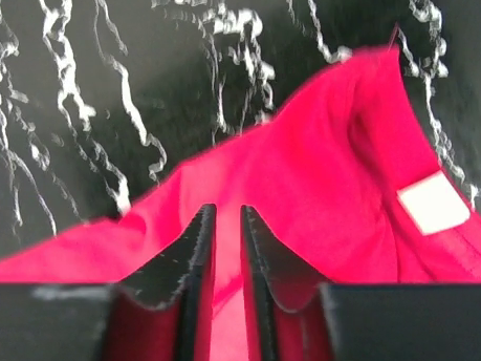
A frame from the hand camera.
A gripper closing on the white tag near (431, 202) needs an opening of about 2.6 cm.
